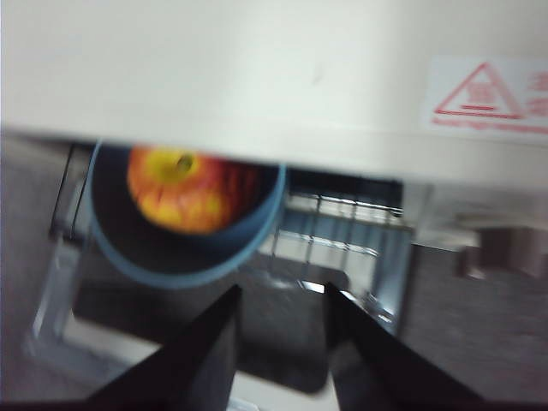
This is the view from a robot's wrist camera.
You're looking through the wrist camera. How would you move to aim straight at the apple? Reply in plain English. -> Lining the jaws up with the apple requires a translation of 5.2 centimetres to the left and 0.6 centimetres up.
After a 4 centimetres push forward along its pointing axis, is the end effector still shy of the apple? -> yep
